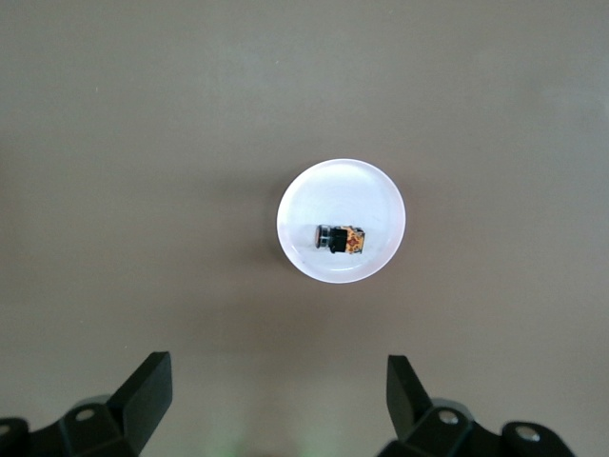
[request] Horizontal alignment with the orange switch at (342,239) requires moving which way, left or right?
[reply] right
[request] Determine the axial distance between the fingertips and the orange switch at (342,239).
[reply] 35.8 cm
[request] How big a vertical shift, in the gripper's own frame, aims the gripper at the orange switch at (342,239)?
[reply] up by 0.5 cm
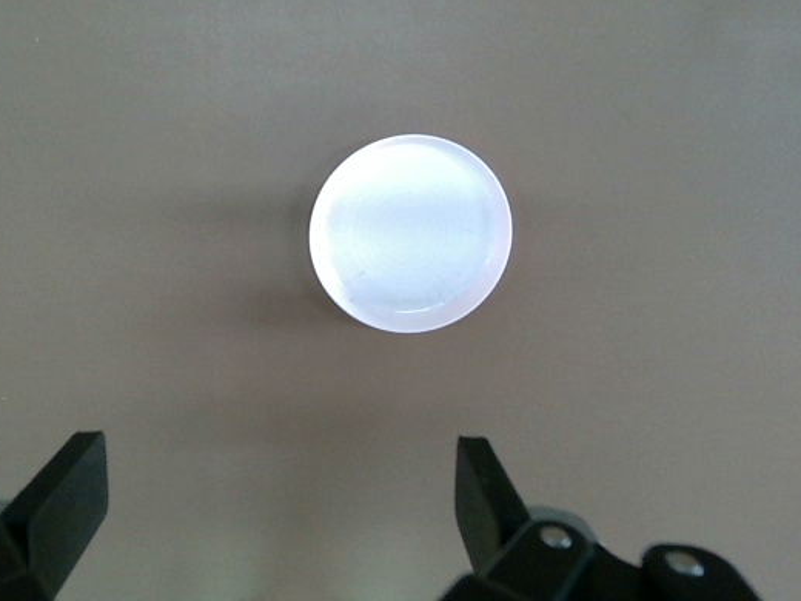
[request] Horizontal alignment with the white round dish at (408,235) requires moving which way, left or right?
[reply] right
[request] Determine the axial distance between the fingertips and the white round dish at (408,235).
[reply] 39.7 cm
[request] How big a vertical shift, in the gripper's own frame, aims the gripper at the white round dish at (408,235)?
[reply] up by 1.3 cm
